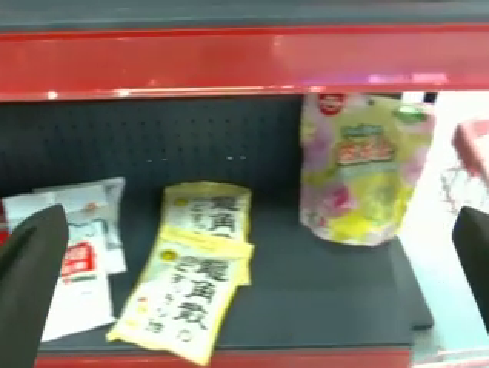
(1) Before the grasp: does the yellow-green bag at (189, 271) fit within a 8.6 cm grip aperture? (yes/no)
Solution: No
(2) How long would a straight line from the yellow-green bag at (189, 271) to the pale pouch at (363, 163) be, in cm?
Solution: Roughly 27 cm
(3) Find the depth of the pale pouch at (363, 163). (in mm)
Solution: Roughly 668 mm
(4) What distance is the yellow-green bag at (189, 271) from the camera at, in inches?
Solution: Roughly 27 in
